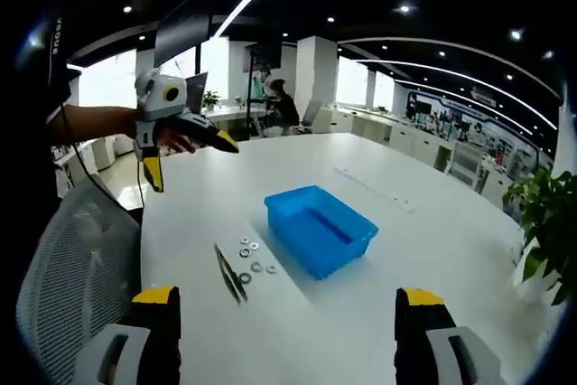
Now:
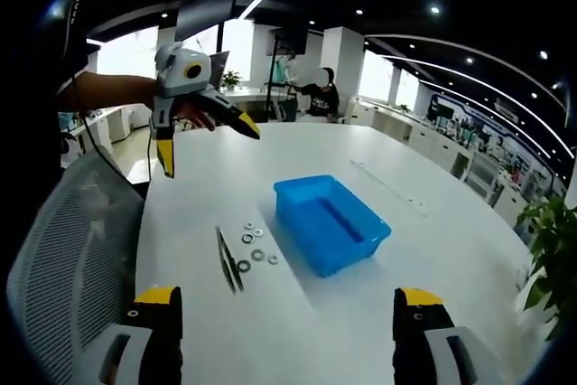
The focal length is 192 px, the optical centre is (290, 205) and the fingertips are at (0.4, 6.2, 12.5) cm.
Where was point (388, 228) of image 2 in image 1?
[376, 227]
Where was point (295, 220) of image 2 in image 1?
[288, 232]
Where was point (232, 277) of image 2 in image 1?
[236, 289]
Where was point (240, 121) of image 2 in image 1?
[221, 139]
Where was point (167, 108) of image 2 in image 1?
[150, 131]
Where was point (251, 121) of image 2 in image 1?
[231, 139]
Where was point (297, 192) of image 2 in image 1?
[286, 204]
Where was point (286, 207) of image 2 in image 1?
[278, 220]
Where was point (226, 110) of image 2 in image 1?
[204, 130]
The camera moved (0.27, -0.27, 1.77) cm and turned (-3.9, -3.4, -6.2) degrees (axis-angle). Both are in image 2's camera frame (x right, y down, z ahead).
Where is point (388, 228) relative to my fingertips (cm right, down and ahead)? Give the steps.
Same point in image 1: (376, 227)
Lens distortion: small
Without the rotation = (376, 227) rotated by (3.9, 3.4, 6.2) degrees = (387, 224)
Parallax in y = 224 - 228 = -4 px, too small to triangulate
Depth ~ 25.5 cm
Right of the camera ~ 14.5 cm
Down from the camera ~ 3.4 cm
From the fingertips = (right, down, depth) - fingertips = (14.5, 3.4, 25.5) - (0.4, 6.2, 12.5) = (14.1, -2.8, 13.0) cm
If I closed now, would that point be between the fingertips? no
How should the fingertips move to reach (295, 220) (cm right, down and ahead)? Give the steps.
Same point in image 1: (288, 232)
Lens distortion: small
Without the rotation = (288, 232) rotated by (3.9, 3.4, 6.2) degrees = (297, 219)
Parallax in x = 297 - 295 = 2 px, too small to triangulate
Depth ~ 27.0 cm
Right of the camera = (x - centre x) * depth / focal length = (295 - 290) * 27.0 / 192 = 0.7 cm
Down from the camera = (y - centre y) * depth / focal length = (220 - 205) * 27.0 / 192 = 2.1 cm
From the fingertips = (right, down, depth) - fingertips = (0.7, 2.1, 27.0) - (0.4, 6.2, 12.5) = (0.3, -4.1, 14.5) cm
If I closed now, would that point be between the fingertips? no
